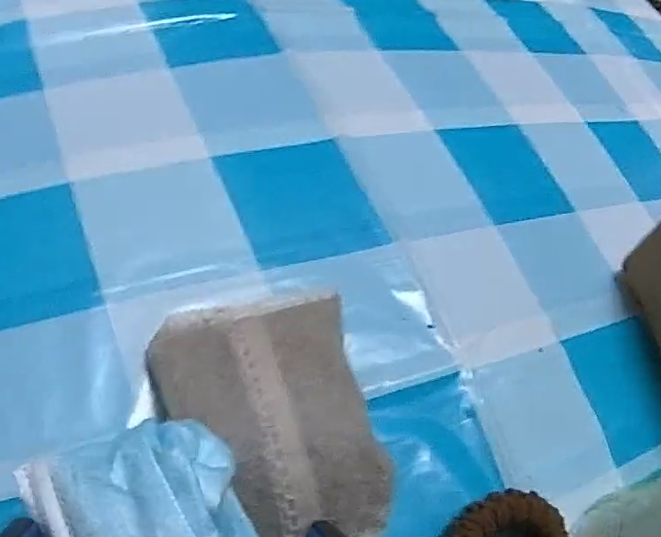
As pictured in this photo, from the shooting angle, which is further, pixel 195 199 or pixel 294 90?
pixel 294 90

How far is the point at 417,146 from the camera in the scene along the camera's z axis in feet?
0.975

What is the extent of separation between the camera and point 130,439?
14.3cm

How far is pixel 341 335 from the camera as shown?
21.2cm

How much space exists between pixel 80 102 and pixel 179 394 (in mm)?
144

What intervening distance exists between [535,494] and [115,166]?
19.2 centimetres

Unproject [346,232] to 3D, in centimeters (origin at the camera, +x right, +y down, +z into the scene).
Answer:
(0.7, -1.4, 25.6)

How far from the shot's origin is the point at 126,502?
0.436 ft

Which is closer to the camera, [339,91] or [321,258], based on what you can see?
[321,258]

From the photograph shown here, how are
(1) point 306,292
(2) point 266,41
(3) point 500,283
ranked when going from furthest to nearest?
(2) point 266,41 > (3) point 500,283 > (1) point 306,292

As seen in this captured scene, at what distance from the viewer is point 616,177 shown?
336 millimetres

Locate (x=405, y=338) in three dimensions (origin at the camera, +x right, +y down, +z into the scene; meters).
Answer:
(0.027, 0.024, 0.238)

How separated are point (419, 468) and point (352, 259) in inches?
3.20

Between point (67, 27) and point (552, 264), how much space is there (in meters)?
0.246

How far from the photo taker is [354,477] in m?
0.180

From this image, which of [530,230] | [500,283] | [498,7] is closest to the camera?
[500,283]

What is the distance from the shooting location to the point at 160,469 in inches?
5.46

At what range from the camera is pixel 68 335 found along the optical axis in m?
0.201

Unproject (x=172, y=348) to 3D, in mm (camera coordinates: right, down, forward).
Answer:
(-48, 24, 198)

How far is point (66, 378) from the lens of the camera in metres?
0.193

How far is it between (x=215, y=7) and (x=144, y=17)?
0.038m

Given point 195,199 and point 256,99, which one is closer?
point 195,199

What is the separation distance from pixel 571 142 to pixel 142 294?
24.4 cm
